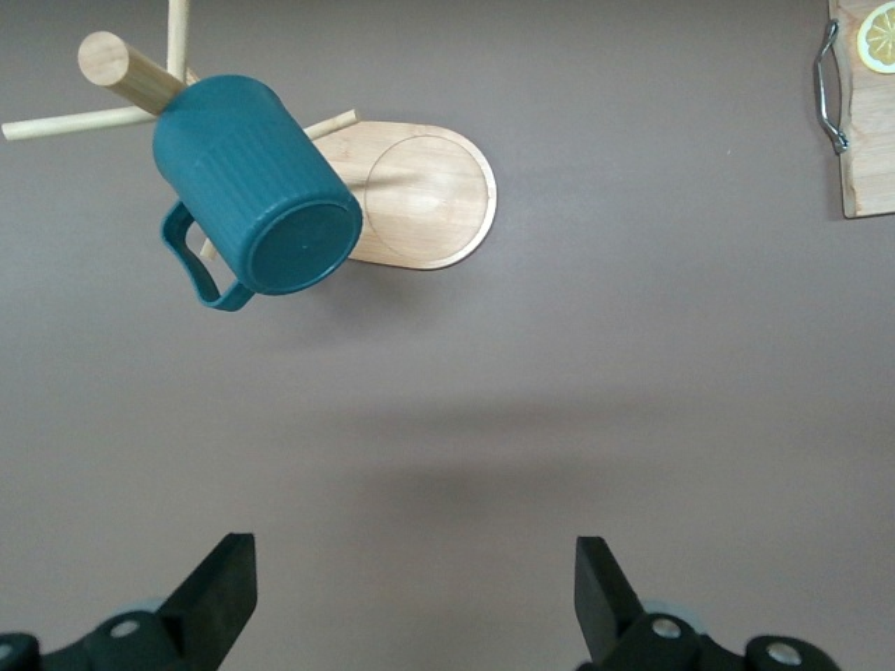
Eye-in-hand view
Of the handle at column 178, row 220 and the cup, the one the claw is nearest to is the cup.
